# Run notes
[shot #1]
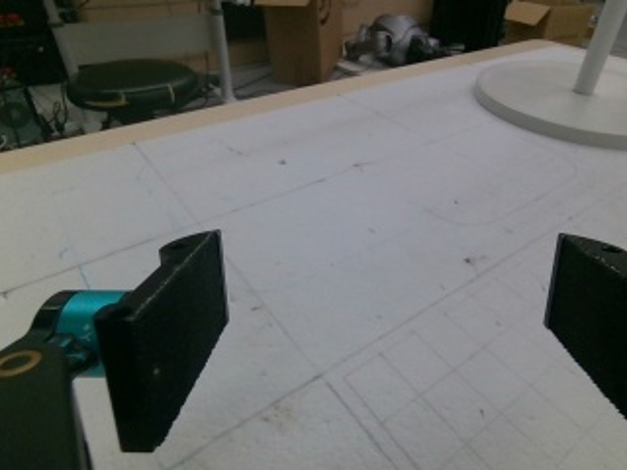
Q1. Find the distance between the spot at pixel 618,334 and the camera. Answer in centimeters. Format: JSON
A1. {"estimate_cm": 7.7}

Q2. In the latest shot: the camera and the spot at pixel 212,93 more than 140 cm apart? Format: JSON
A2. {"estimate": true}

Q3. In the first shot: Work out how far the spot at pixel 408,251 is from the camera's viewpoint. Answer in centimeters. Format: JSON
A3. {"estimate_cm": 23.4}

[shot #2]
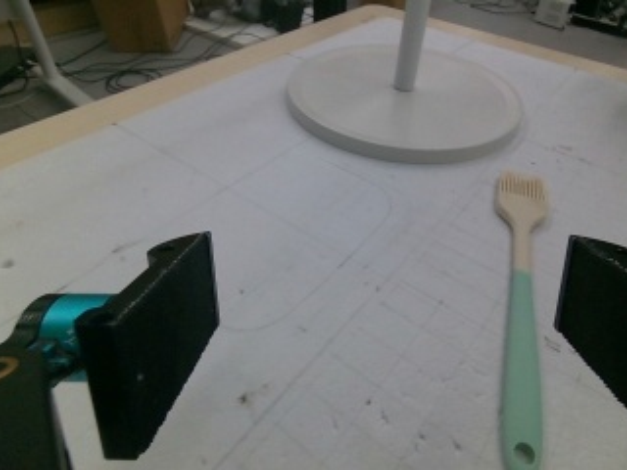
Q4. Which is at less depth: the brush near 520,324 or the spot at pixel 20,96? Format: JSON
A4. {"estimate": "brush near 520,324"}

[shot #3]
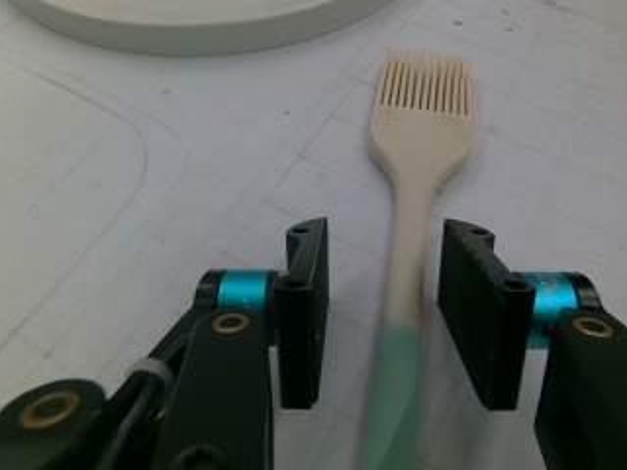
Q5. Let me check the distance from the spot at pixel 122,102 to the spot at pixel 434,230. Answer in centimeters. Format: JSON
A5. {"estimate_cm": 11.3}

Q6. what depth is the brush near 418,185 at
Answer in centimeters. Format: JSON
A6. {"estimate_cm": 12.2}

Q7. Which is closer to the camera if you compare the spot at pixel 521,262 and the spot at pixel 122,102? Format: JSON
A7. {"estimate": "spot at pixel 521,262"}

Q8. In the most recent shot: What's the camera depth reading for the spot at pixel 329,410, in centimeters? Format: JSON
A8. {"estimate_cm": 9.8}

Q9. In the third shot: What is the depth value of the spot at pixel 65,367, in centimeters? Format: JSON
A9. {"estimate_cm": 10.7}

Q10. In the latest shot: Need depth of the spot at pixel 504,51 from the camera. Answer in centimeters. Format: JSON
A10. {"estimate_cm": 15.5}

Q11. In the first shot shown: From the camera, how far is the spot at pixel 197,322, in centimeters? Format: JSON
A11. {"estimate_cm": 9.0}

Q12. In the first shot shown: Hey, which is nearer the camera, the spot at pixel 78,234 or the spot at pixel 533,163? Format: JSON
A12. {"estimate": "spot at pixel 78,234"}

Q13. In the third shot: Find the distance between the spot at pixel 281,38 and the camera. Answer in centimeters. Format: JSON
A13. {"estimate_cm": 15.9}

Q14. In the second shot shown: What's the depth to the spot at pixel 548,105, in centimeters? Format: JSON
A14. {"estimate_cm": 39.3}

